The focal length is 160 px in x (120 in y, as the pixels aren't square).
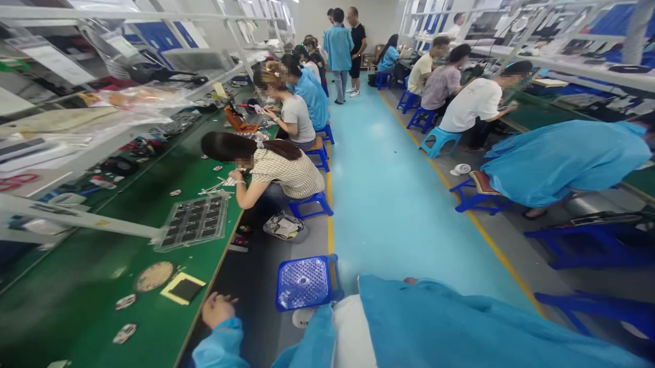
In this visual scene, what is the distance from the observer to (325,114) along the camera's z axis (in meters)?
1.976

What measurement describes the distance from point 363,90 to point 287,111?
3804mm

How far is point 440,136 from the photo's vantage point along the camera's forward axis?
1.814m

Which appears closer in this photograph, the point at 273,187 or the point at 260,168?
the point at 260,168

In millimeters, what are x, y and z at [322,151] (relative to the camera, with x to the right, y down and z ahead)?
(-46, -458, 1737)

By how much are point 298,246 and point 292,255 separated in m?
0.095

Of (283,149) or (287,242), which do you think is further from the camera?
(287,242)

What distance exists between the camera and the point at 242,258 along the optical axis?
1.376 meters

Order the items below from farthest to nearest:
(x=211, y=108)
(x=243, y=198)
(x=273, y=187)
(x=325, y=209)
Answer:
(x=211, y=108)
(x=325, y=209)
(x=273, y=187)
(x=243, y=198)

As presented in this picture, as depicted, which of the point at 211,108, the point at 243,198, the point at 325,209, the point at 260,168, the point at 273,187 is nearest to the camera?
the point at 260,168

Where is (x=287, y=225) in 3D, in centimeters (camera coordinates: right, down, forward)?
(-34.0, 47.4, 144.6)

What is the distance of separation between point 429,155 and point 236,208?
7.210 ft

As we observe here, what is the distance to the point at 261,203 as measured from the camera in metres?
1.200

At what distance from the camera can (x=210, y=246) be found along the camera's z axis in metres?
1.097

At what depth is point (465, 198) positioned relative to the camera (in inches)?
57.30

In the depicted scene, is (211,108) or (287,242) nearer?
(287,242)

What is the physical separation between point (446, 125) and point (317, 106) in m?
1.521

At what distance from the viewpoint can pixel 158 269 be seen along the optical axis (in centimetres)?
70.9

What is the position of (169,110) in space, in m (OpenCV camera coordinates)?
(-0.753, -0.466, 0.848)

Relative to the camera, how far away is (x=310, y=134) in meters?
1.497

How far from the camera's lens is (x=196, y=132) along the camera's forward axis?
159.6 cm

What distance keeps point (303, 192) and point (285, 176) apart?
0.243m

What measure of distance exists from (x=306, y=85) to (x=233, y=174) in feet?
4.602
